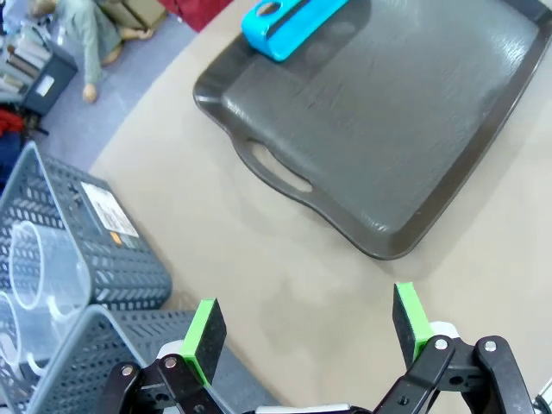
If I'm looking through this camera, how far away is the tray seen at (388, 129)?
A. 28 cm
B. 13 cm
Answer:
A. 28 cm
Report the depth value at the blue rack seen at (289, 19).
A. 28 cm
B. 52 cm
Answer:
A. 28 cm
what's the real distance the blue rack seen at (289, 19) to the tray seen at (388, 129)
A. 32 cm
B. 15 cm
Answer:
B. 15 cm
How far away from the viewer does the grey basket seen at (112, 250) sit?
A. 15 cm
B. 27 cm
Answer:
B. 27 cm
How far away from the viewer does the surface at (523, 312) sit?
A. 9 cm
B. 22 cm
C. 33 cm
D. 14 cm
Answer:
B. 22 cm
